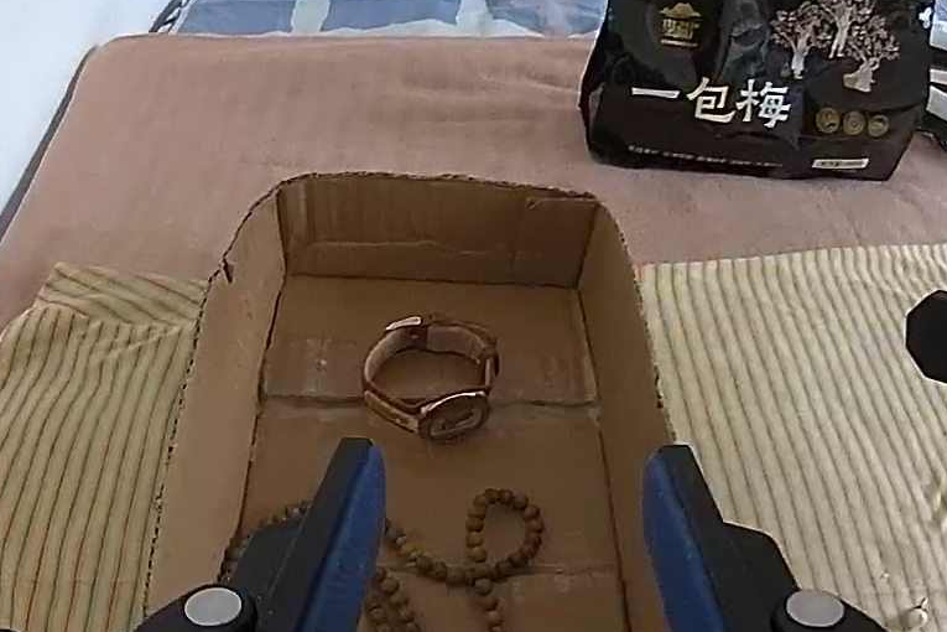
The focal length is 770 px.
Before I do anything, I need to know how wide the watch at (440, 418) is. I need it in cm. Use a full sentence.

From the image, the width of the watch at (440, 418) is estimated at 5.8 cm.

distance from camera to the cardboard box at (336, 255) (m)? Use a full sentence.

Seen from the camera, the cardboard box at (336, 255) lies at a depth of 0.379 m.

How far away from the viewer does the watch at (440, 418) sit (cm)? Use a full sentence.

Looking through the camera, the watch at (440, 418) is about 31.1 cm away.

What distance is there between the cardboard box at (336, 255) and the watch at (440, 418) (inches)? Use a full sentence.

The distance from the cardboard box at (336, 255) to the watch at (440, 418) is 4.4 in.

